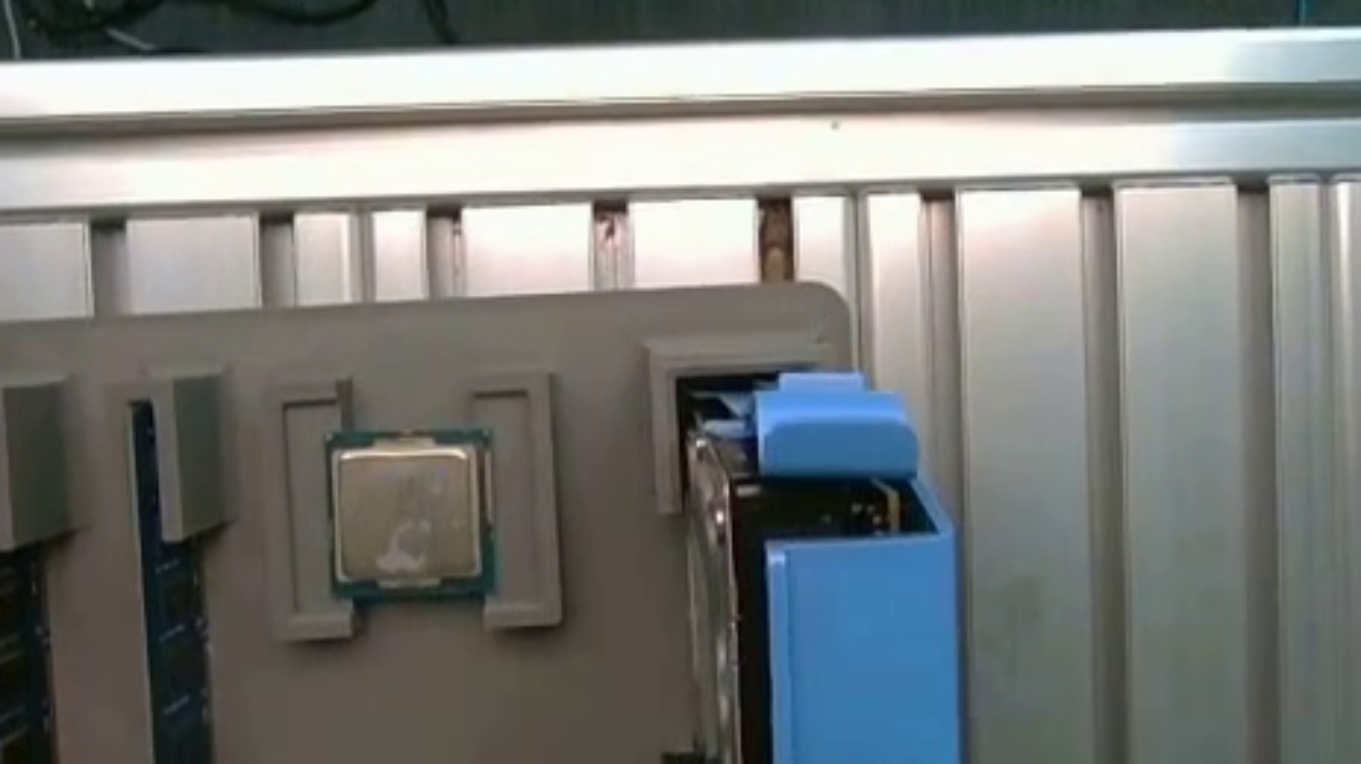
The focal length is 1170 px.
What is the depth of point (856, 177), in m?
0.28
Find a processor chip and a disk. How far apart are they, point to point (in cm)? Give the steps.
Processor chip: at (407, 512), depth ≈ 25.9 cm
Disk: at (856, 609), depth ≈ 12.6 cm
Difference across the image ≈ 8.9 cm
Depth difference = 25.9 − 12.6 = 13.3 cm
Distance = √(difference across the image² + depth difference²) = √(8.9² + 13.3²) = 16.0 cm
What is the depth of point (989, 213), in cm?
28.5
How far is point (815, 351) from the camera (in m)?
0.27
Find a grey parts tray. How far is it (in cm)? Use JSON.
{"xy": [580, 665], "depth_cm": 27.3}
